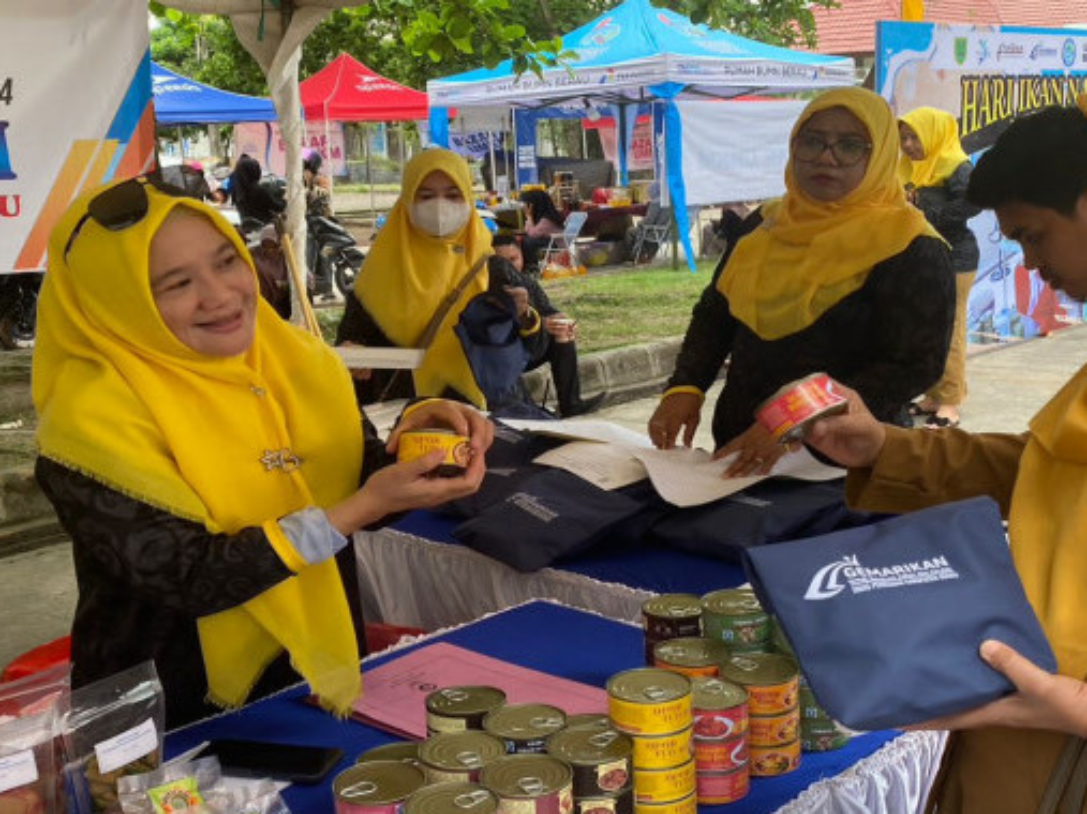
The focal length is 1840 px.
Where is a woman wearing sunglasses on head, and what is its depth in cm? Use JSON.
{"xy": [206, 461], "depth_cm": 204.0}
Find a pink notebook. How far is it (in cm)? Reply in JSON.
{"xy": [459, 669], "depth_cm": 220.0}
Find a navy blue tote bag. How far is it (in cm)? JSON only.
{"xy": [901, 613], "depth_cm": 151.2}
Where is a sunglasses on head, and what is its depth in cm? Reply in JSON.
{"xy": [123, 204], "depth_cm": 197.9}
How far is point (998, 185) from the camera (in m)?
2.071
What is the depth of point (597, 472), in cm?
275.6
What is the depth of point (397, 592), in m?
3.049
